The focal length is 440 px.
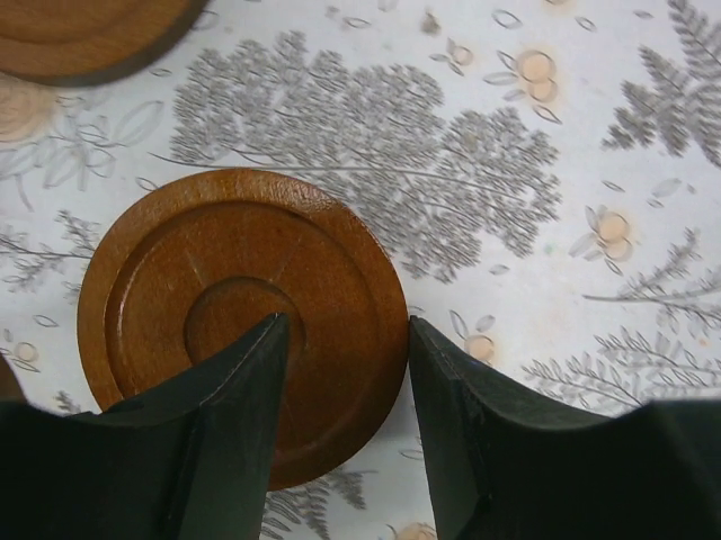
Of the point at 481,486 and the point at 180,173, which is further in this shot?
the point at 180,173

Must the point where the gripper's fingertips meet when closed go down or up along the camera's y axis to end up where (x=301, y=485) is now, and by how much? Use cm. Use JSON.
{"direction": "down", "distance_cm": 6.1}

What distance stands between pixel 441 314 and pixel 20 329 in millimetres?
150

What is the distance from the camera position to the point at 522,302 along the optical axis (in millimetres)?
153

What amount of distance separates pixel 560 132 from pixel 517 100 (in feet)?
0.06

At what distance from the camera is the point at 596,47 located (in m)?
0.14

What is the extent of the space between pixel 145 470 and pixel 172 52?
13.7 centimetres

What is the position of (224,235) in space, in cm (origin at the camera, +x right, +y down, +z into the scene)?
(-4.1, -1.2, 14.1)

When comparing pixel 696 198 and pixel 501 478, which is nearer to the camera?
pixel 501 478

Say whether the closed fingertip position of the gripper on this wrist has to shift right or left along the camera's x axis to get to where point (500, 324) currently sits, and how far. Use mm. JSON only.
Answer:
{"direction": "right", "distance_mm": 54}

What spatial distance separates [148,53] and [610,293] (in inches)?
6.77

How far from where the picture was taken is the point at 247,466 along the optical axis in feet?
0.31

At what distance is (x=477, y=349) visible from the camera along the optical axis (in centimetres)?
15.6

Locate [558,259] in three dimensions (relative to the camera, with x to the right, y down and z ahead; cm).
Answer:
(7.1, -0.5, 15.1)

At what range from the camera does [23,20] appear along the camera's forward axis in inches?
5.27

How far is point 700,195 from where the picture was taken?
0.485 feet

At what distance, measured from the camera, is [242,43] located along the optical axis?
0.14 meters

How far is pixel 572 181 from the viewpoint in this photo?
14.8cm

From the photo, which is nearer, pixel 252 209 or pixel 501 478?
pixel 501 478

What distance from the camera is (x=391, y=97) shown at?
0.14 m

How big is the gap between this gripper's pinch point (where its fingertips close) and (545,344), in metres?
0.07

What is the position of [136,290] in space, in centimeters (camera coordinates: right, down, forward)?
(-7.1, 0.6, 14.5)

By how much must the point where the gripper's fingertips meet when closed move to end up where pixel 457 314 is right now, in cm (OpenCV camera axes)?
(3.8, -0.4, 0.5)

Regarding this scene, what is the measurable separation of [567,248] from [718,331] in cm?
6.3

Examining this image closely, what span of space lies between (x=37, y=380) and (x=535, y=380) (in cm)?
18.0
